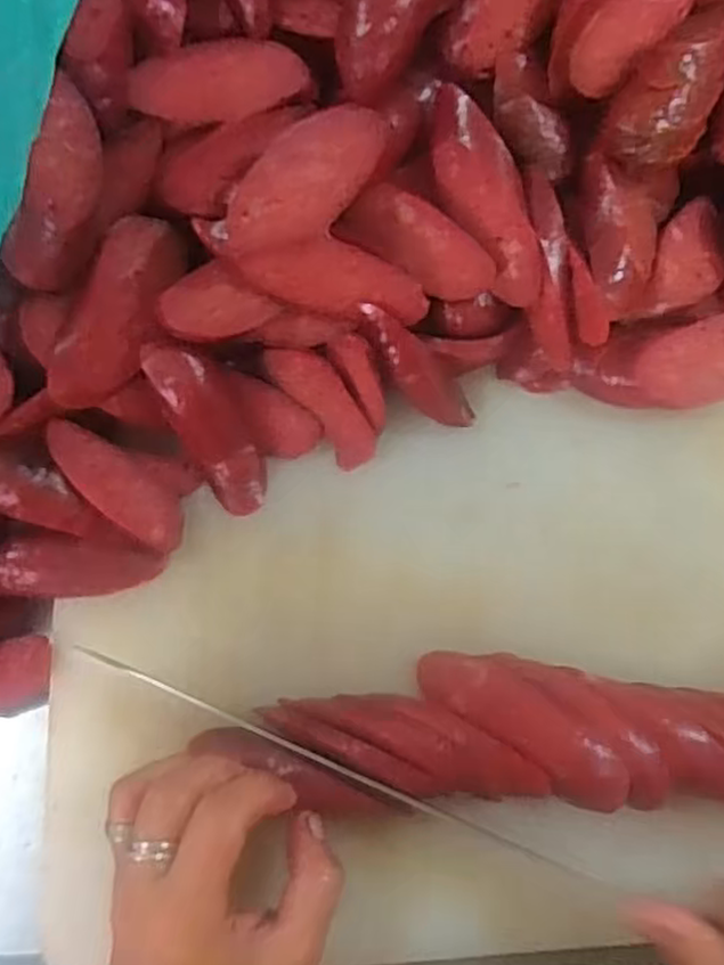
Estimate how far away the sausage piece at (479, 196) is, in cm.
35.1
